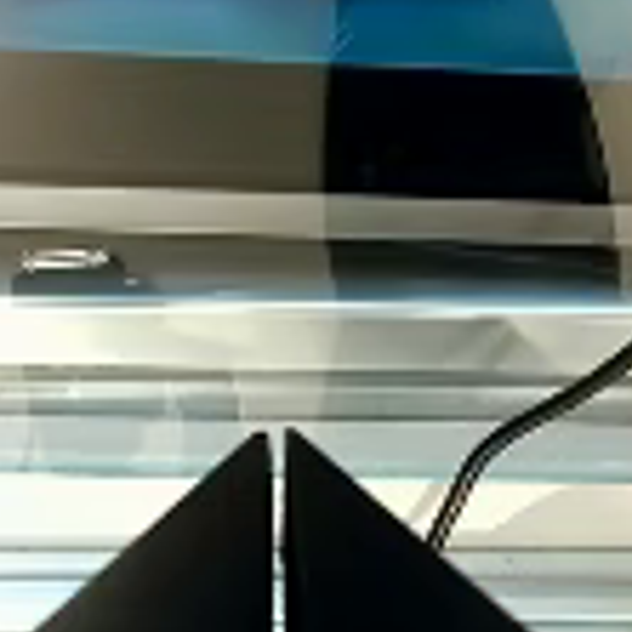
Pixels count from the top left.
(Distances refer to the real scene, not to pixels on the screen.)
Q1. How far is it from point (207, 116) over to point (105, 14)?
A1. 0.042 m

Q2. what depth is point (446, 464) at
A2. 0.448 m

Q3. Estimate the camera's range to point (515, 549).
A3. 0.526 m

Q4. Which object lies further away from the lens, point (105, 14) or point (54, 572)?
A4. point (54, 572)

